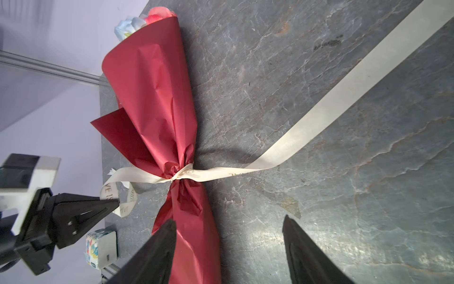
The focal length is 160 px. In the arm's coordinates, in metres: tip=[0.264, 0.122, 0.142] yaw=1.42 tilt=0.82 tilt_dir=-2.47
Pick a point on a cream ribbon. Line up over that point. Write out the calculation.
Cream ribbon: at (405, 31)
Spot straight below the gripper: (292, 184)
Offset right in the image ~ 0.103 m
Offset up in the image ~ 0.140 m
Image right, in the arm's axes = (cos(yaw), sin(yaw)) = (cos(1.42), sin(1.42)) = (0.150, 0.989)
Image up, in the arm's axes = (-sin(yaw), cos(yaw)) = (-0.989, 0.150)
Move = offset right * image right + offset up * image up = 0.103 * (0.150, 0.989) + 0.140 * (-0.989, 0.150) = (-0.123, 0.123) m
Goal = tip + move = (0.264, 0.122) + (-0.123, 0.123) = (0.141, 0.245) m
Distance to move = sqrt((-0.123)**2 + 0.123**2) = 0.174 m
Lined up already (within 0.02 m)? 0.174 >= 0.02, so no
